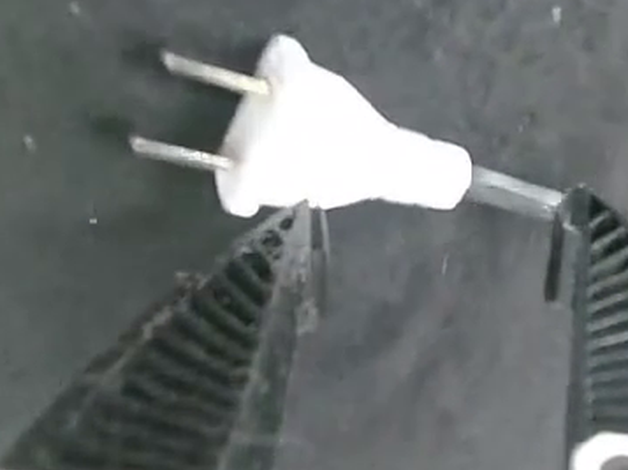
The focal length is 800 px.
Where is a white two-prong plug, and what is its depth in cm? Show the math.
Location: (306, 139)
Endpoints: (260, 208), (343, 77)
Size in the image = √((343 - 260)² + (208 - 77)²) = 155 px
Actual size ≈ 2.4 cm
Distance from the camera = focal length × actual size / size in the image = 800 × 2.4 / 155 = 12.4 cm
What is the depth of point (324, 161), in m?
0.116
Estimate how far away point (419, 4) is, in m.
0.121
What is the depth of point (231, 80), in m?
0.113
